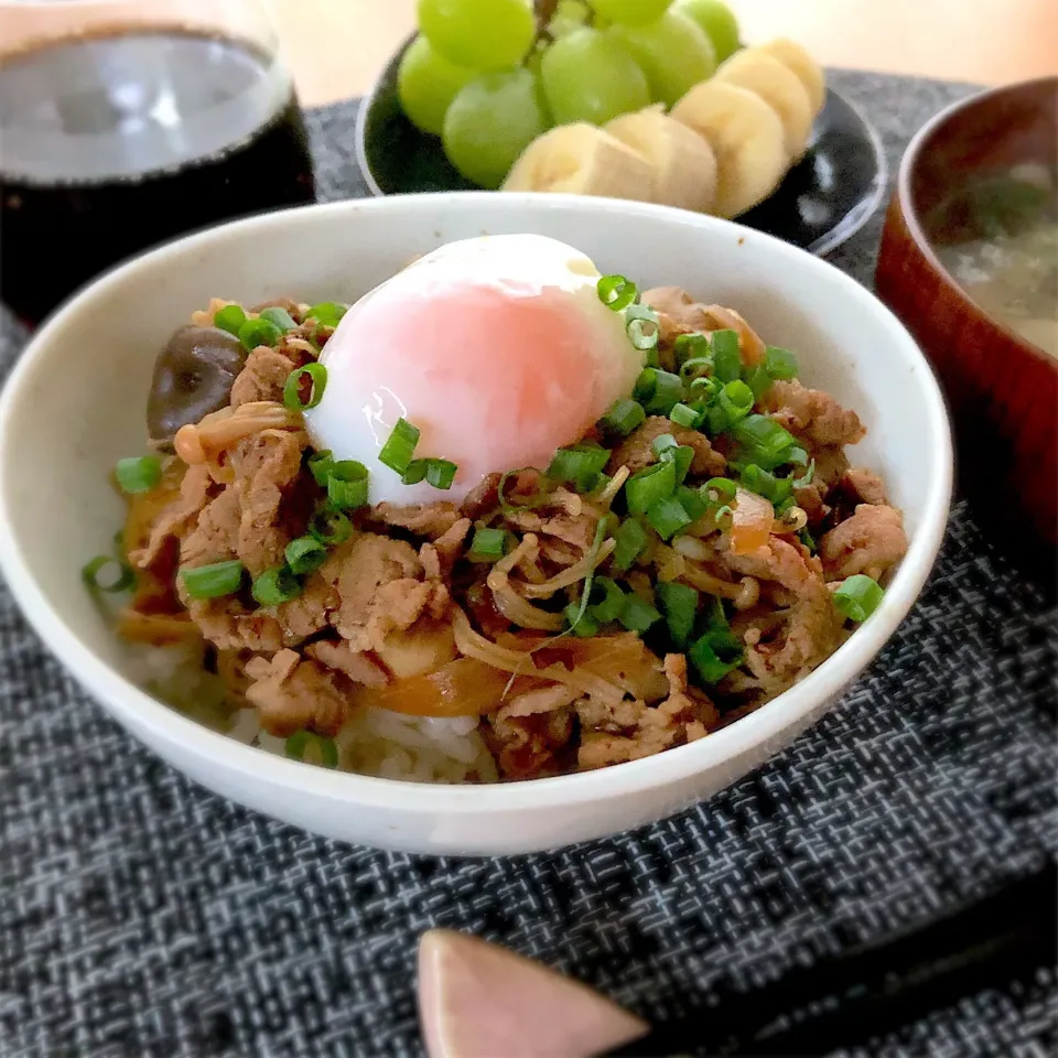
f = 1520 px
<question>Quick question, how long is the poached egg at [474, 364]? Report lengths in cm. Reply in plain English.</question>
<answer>Lengthwise, the poached egg at [474, 364] comes in at around 5.9cm.</answer>
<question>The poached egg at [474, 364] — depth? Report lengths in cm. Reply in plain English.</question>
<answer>The distance between the lens and the poached egg at [474, 364] is 26.8cm.</answer>
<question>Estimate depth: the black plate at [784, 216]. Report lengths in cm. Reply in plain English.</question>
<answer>From the viewpoint of this photo, the black plate at [784, 216] is 36.1cm away.</answer>
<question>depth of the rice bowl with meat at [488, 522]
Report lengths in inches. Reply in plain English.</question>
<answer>Seen from the camera, the rice bowl with meat at [488, 522] lies at a depth of 10.3in.</answer>
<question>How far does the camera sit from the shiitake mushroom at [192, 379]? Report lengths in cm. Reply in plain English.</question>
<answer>The depth of the shiitake mushroom at [192, 379] is 28.3cm.</answer>
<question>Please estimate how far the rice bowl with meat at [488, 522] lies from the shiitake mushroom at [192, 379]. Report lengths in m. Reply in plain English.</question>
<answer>distance from the rice bowl with meat at [488, 522] to the shiitake mushroom at [192, 379] is roughly 0.065m</answer>
